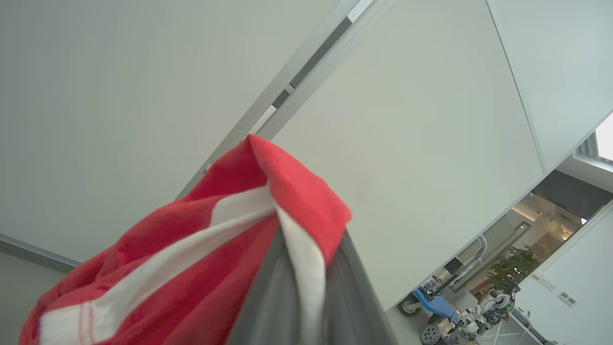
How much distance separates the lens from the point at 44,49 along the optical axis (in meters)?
0.40

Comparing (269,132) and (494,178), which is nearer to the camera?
(269,132)

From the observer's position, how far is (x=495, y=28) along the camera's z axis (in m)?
0.61

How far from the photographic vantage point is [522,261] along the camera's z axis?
3649 mm

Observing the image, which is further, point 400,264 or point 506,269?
point 506,269

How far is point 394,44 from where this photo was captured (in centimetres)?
56.9

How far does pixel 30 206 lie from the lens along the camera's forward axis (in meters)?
0.51

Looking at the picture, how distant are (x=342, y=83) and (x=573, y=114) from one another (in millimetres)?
929

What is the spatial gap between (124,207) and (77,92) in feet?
0.89

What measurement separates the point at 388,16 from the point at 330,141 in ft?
1.02

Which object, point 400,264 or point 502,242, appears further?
point 502,242

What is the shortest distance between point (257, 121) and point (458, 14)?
0.54 m

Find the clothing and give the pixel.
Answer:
(183,264)

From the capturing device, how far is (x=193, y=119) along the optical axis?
52.9 cm

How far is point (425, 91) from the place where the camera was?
645 millimetres

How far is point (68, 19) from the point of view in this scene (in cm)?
39.1

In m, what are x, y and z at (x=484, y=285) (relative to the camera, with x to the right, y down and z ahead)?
(2.886, 1.840, 3.902)

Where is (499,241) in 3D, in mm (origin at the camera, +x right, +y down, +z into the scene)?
(3122, 1109, 3899)
